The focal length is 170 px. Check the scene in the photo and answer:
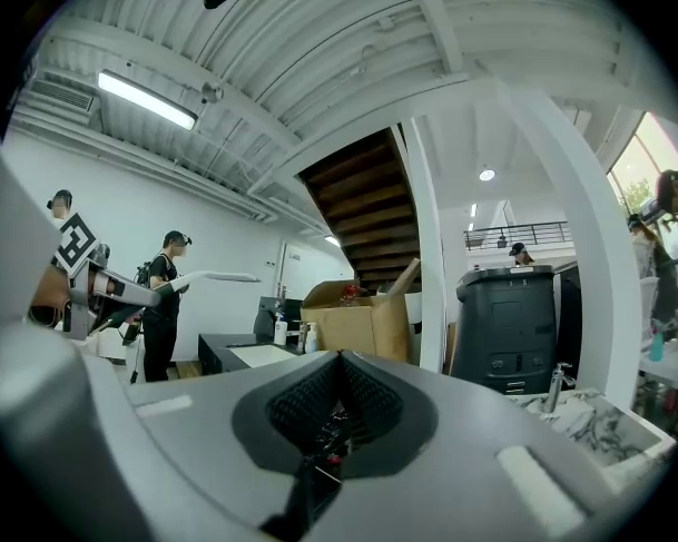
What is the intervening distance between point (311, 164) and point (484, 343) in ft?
7.10

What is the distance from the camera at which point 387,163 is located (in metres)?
1.62

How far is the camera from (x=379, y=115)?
3.562 feet

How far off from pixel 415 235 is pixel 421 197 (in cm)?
122.4

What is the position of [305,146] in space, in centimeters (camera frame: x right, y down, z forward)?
(-34.2, -126.3, 146.8)

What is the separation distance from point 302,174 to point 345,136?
885 mm

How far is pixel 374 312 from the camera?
2.332 ft

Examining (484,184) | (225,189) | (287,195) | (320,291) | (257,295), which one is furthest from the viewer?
(484,184)

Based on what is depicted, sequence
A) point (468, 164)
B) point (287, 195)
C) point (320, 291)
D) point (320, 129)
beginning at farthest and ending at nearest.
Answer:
point (468, 164)
point (287, 195)
point (320, 129)
point (320, 291)

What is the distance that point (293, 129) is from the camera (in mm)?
1475

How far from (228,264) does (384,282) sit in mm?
2605

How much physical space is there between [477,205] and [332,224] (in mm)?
5742

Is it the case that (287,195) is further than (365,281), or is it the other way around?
(365,281)

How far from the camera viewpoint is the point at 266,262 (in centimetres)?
301.5

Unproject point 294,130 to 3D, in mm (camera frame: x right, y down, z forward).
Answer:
(-487, -1521, 1490)

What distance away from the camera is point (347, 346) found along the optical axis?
2.553 feet

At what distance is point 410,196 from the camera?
1.73 metres

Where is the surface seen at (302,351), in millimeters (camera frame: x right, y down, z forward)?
(-207, 451, 886)

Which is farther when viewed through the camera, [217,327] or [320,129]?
[217,327]

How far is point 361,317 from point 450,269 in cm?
150.2

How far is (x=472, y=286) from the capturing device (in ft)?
2.55

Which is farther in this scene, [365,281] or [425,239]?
[365,281]

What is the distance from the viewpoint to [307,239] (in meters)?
3.83
